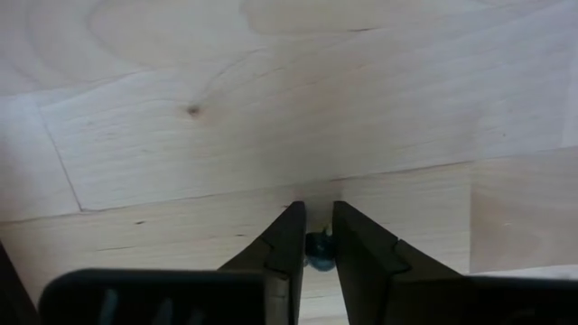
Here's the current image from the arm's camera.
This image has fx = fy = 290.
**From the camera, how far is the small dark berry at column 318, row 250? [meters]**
0.101

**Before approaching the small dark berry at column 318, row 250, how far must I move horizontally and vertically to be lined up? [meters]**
left by 0.001; down by 0.007

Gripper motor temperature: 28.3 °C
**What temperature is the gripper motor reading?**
The gripper motor is reading 28.3 °C.

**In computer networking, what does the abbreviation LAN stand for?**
Local area network

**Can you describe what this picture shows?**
A black gripper with its fingers around a small, dark, shiny round object above a pale wooden surface.

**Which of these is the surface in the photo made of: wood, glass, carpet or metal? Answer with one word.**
Wood

